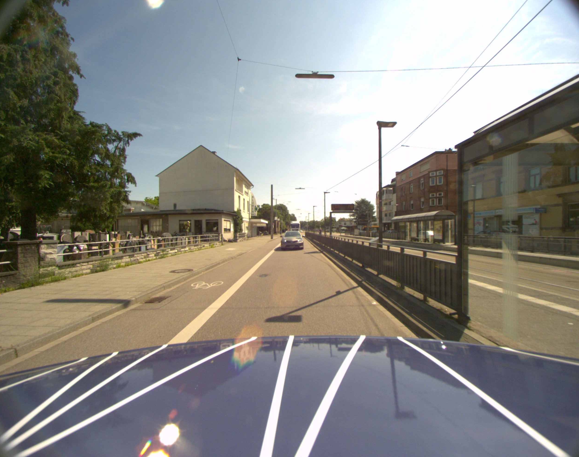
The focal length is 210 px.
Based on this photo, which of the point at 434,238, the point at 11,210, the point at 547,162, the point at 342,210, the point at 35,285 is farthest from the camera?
the point at 434,238

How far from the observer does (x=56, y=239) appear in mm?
11380

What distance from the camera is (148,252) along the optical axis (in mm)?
10886

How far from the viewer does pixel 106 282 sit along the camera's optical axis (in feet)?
21.4

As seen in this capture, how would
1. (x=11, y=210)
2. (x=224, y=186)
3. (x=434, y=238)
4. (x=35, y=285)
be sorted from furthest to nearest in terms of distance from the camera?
(x=224, y=186), (x=434, y=238), (x=11, y=210), (x=35, y=285)

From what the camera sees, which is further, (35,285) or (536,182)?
(536,182)

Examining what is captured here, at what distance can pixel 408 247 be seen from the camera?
65.1 feet

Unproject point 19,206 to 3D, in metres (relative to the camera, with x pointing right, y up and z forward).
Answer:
(-10.41, 0.84, 8.23)

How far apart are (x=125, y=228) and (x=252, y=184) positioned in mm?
20050

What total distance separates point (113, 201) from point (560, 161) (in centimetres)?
1443

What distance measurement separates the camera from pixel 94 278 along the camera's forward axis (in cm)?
686

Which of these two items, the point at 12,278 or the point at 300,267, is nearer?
the point at 12,278

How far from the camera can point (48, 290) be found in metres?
5.54

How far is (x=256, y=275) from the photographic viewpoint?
776 centimetres

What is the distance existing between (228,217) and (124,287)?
69.6 feet

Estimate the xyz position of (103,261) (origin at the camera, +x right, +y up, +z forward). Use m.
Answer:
(-6.57, -1.17, 7.49)

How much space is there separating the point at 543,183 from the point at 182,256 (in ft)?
104

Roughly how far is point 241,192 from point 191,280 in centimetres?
2762

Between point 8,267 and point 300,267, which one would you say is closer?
point 8,267

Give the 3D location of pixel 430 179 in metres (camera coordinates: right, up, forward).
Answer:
(23.74, 8.25, 35.33)

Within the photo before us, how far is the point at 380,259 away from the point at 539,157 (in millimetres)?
3641

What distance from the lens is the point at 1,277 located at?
481 centimetres

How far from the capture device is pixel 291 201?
35482 mm
